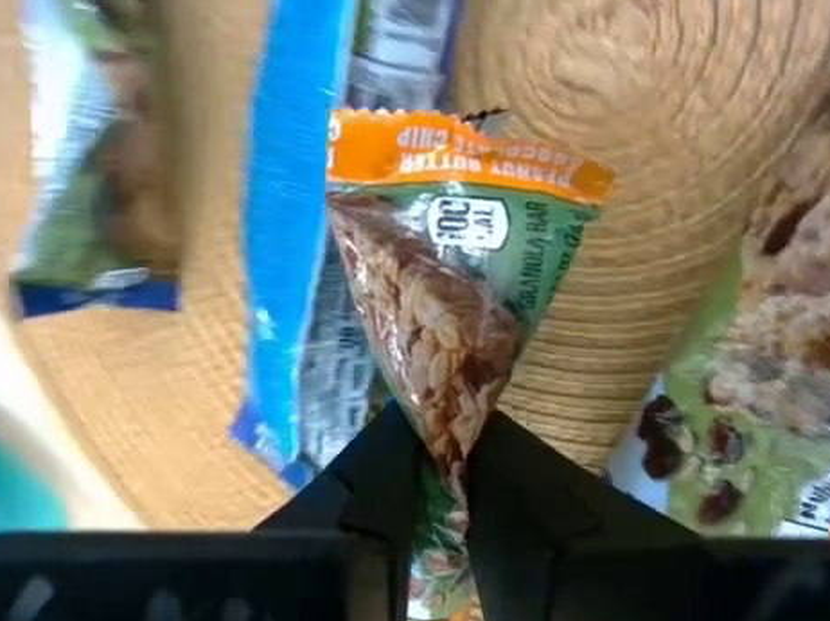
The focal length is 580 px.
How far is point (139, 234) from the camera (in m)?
0.128
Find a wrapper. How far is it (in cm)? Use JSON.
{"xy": [101, 244], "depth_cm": 12.5}
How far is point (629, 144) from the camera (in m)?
0.110
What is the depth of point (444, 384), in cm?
8.2
